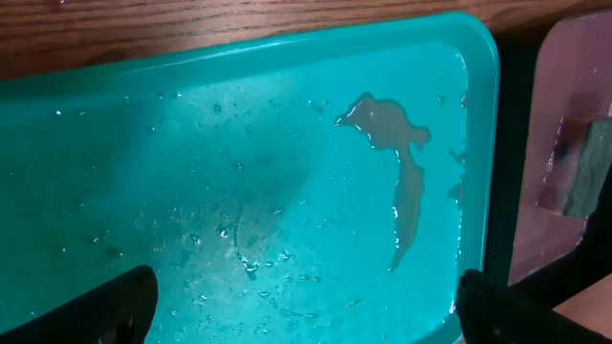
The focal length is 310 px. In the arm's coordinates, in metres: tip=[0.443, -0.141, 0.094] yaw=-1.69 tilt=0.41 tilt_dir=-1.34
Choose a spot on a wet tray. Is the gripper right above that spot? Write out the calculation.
Wet tray: at (191, 191)
Spot straight below the gripper: (242, 181)
Gap right in the image ≈ -0.028 m
Gap up in the image ≈ -0.002 m
Image right, in the arm's axes = (cos(yaw), sin(yaw)) = (cos(-1.69), sin(-1.69)) = (-0.119, -0.993)
Image up, in the arm's axes = (-sin(yaw), cos(yaw)) = (0.993, -0.119)
Move = gap right × image right + gap up × image up = -0.028 × (-0.119, -0.993) + (-0.002) × (0.993, -0.119) = (0.001, 0.028) m
New position = tip + move = (0.443, -0.141) + (0.001, 0.028) = (0.444, -0.113) m
Distance to move = √(0.001² + 0.028²) = 0.028 m
Lined up (within 0.02 m)? 0.028 ≥ 0.02, so no
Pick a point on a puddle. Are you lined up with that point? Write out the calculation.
Puddle: at (402, 182)
Spot straight below the gripper: (242, 181)
Gap right in the image ≈ 0.118 m
Gap up in the image ≈ -0.015 m
Image right, in the arm's axes = (cos(yaw), sin(yaw)) = (cos(-1.69), sin(-1.69)) = (-0.119, -0.993)
Image up, in the arm's axes = (-sin(yaw), cos(yaw)) = (0.993, -0.119)
Move = gap right × image right + gap up × image up = 0.118 × (-0.119, -0.993) + (-0.015) × (0.993, -0.119) = (-0.029, -0.115) m
New position = tip + move = (0.443, -0.141) + (-0.029, -0.115) = (0.414, -0.256) m
Distance to move = √((-0.029)² + (-0.115)²) = 0.119 m
Lined up (within 0.02 m)? 0.119 ≥ 0.02, so no
